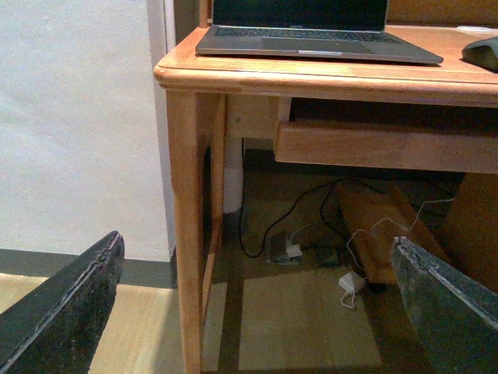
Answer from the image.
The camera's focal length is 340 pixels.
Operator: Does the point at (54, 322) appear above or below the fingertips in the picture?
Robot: In the picture, the point at (54, 322) is below the fingertips.
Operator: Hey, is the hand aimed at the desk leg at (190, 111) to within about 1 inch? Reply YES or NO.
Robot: NO
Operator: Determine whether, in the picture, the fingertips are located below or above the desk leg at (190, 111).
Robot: In the picture, the fingertips are below the desk leg at (190, 111).
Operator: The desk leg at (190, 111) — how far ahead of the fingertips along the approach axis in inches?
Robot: That'd be 12 inches.
